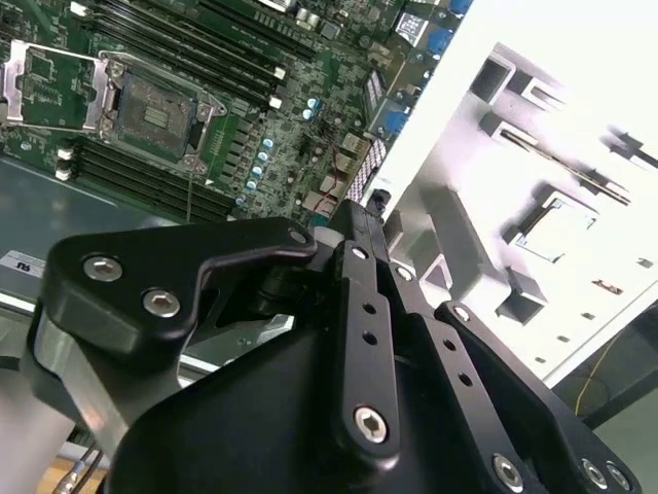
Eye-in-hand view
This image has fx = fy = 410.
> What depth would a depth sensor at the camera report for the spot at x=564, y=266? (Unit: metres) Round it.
approximately 0.42 metres
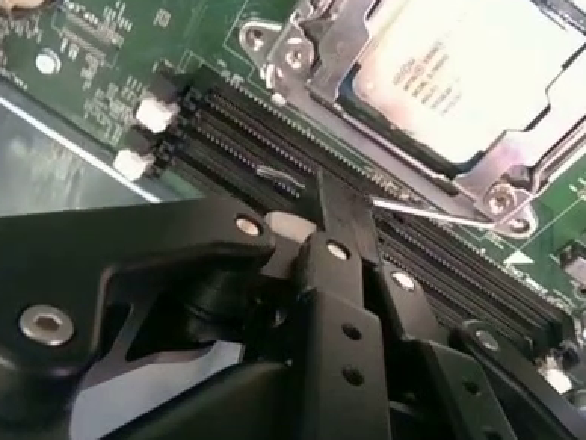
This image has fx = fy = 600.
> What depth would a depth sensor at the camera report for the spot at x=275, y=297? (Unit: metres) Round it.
approximately 0.12 metres
